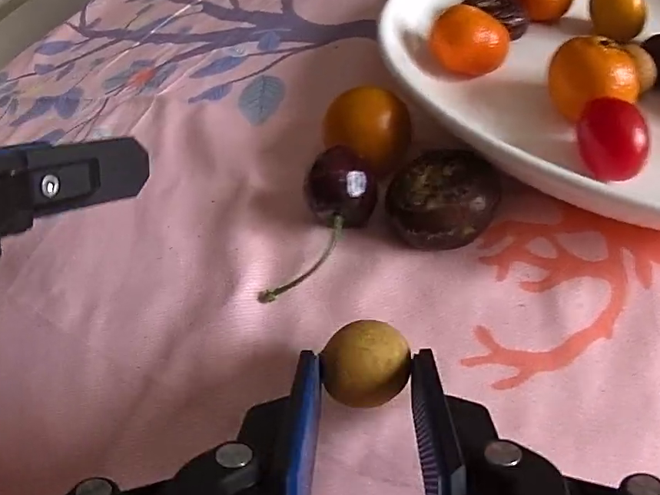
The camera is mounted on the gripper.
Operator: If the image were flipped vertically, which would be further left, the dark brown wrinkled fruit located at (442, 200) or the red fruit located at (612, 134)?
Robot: the dark brown wrinkled fruit
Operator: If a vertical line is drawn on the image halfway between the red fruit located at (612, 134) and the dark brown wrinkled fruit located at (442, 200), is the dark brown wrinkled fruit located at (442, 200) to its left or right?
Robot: left
